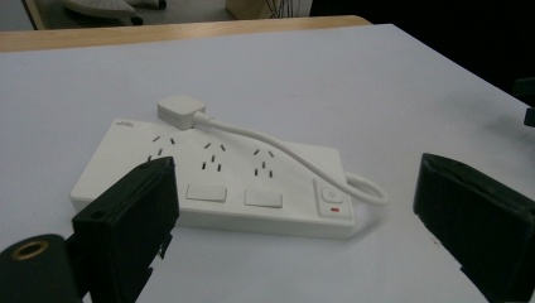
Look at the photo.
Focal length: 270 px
### Turning the photo upside down by spinning it 180 degrees, on which side would the square white plug appear, left or right?
right

### Sweeping a ruler's edge top-to-bottom across the picture, which object does it meet first, the strip or the square white plug?
the square white plug

